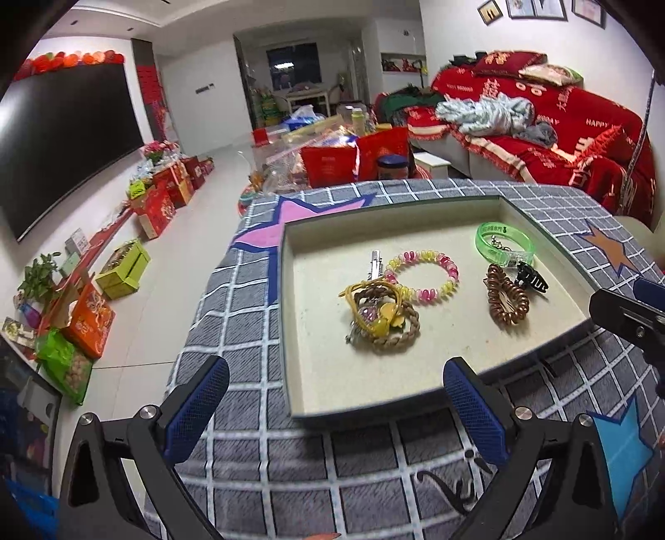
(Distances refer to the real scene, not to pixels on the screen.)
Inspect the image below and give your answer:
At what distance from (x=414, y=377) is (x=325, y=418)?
7.2 centimetres

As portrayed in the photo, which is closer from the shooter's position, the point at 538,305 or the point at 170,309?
the point at 538,305

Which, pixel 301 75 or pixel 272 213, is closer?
pixel 272 213

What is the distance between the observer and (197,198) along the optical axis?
6.991 feet

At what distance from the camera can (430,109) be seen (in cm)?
189.7

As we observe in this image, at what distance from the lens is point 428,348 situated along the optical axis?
181 millimetres

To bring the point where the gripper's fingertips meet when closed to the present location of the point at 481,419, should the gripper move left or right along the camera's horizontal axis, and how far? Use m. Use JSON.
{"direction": "right", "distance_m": 0.050}

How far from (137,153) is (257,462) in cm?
313.7

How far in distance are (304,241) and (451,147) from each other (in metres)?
1.667

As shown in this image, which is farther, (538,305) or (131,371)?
(131,371)

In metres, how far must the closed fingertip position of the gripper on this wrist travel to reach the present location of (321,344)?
0.069

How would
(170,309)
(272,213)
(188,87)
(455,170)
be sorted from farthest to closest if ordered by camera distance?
1. (188,87)
2. (455,170)
3. (170,309)
4. (272,213)

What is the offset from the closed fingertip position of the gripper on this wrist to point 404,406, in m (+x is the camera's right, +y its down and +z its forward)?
(0.041, 0.038, 0.006)

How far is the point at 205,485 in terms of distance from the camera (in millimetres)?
119

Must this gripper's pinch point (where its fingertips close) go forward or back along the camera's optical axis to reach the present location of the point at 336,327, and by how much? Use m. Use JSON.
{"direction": "forward", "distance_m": 0.078}

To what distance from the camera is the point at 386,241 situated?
28.3 centimetres

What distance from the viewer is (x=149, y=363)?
0.852 meters

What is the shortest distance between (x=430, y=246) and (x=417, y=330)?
116 mm

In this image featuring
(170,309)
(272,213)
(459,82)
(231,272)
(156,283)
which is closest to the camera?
(231,272)

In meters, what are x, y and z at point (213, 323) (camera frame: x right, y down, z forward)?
(-0.117, 0.037, 0.225)

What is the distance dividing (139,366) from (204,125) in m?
4.335

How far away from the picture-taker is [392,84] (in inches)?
136.12

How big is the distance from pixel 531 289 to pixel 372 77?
17.311 feet

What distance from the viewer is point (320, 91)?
4.341m

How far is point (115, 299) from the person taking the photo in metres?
1.183

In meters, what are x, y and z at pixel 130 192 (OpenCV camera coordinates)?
(-1.921, -0.868, 1.719)

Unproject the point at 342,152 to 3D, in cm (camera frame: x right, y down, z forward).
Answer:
(1.9, -35.7, 62.9)
